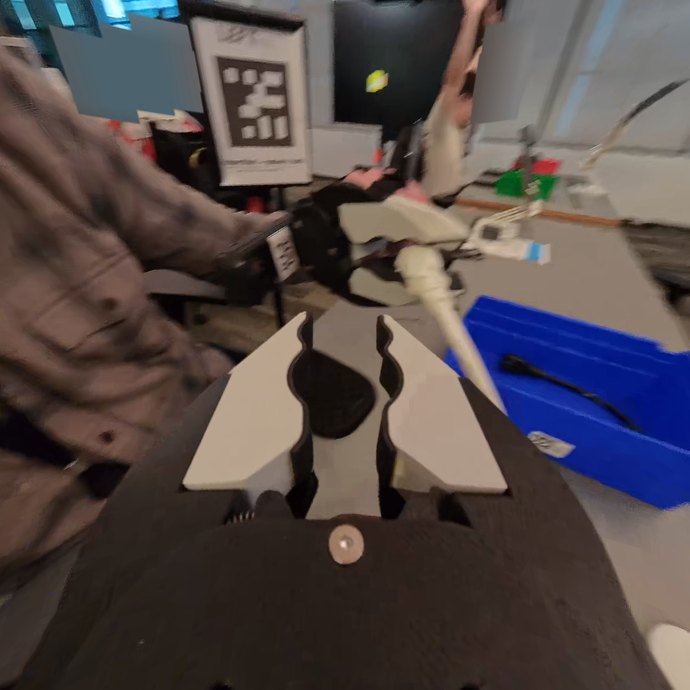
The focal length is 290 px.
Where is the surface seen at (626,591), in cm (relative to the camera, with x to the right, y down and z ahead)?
(26.4, 23.1, 27.1)

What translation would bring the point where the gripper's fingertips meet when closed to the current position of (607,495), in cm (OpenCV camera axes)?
(30.6, 19.1, 18.6)

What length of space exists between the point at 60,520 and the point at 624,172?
18.038ft

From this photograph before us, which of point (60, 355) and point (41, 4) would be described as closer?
point (60, 355)

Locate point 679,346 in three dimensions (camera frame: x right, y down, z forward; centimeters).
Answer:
(75.9, 0.4, 65.7)

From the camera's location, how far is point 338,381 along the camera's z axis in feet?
1.455

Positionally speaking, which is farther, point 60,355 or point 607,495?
point 607,495

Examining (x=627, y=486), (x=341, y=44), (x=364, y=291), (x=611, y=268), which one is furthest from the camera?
(x=341, y=44)

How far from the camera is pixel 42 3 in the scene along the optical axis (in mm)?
3503

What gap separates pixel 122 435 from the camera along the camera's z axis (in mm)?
301

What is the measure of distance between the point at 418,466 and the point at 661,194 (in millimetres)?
5535

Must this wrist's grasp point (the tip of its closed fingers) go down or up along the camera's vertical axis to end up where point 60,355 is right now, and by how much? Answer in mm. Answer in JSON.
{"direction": "down", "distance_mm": 24}

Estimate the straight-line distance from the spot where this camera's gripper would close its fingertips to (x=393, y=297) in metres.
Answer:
0.082

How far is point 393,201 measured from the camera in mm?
184

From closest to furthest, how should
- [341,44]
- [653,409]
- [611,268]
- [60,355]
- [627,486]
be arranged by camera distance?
1. [60,355]
2. [627,486]
3. [653,409]
4. [611,268]
5. [341,44]

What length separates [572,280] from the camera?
0.909 m

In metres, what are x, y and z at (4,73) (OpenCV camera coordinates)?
(-0.275, -0.219, 0.234)

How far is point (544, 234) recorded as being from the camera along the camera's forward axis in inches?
48.95

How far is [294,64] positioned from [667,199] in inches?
202.74

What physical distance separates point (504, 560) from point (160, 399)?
0.391 meters

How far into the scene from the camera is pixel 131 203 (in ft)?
1.075

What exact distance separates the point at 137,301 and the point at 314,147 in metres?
5.480

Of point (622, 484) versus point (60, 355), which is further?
point (622, 484)

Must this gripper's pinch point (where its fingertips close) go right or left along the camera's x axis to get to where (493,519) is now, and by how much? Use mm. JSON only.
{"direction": "right", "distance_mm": 29}

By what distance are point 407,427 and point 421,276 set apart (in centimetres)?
12.5

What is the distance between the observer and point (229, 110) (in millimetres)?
627

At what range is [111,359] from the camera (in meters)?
0.308
